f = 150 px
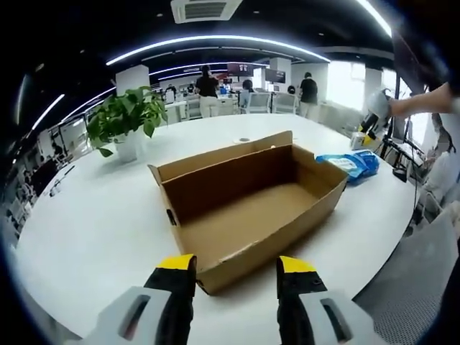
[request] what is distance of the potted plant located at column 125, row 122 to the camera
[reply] 38.1 centimetres.
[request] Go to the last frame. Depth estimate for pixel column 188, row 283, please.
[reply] Close to 7.3 centimetres.
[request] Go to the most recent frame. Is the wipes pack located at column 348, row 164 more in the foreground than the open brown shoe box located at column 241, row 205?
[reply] no
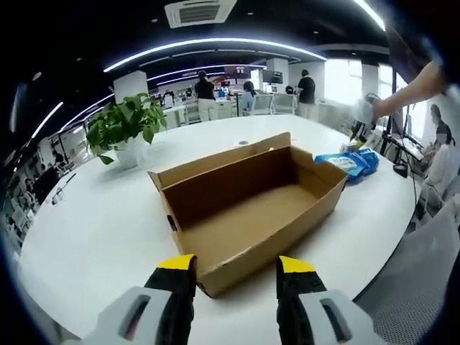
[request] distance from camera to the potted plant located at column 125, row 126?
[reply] Roughly 38.7 centimetres from the viewpoint.
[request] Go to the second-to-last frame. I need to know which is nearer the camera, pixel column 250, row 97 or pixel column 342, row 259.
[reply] Pixel column 342, row 259 sits closer.
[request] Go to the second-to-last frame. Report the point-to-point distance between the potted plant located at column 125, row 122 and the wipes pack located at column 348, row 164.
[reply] Just about 73.3 centimetres.
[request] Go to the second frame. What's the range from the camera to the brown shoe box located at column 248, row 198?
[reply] The brown shoe box located at column 248, row 198 sits about 32.1 centimetres away.
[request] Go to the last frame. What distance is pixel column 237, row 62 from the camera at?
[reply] Close to 442.9 centimetres.
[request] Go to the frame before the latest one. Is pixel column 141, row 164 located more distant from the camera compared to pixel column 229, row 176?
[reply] yes
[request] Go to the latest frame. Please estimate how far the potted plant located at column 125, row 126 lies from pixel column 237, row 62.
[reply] That's roughly 616.2 centimetres.
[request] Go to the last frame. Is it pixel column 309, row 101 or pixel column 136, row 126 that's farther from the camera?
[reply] My answer is pixel column 309, row 101.
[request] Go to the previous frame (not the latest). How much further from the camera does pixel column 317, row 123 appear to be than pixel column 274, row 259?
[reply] About 71.4 centimetres further away.
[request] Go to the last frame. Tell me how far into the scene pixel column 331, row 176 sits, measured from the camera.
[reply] The camera is 26.1 centimetres from pixel column 331, row 176.
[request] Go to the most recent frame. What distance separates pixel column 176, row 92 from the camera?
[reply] Depth: 479.0 centimetres.
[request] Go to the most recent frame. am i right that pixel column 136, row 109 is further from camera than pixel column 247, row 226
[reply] yes
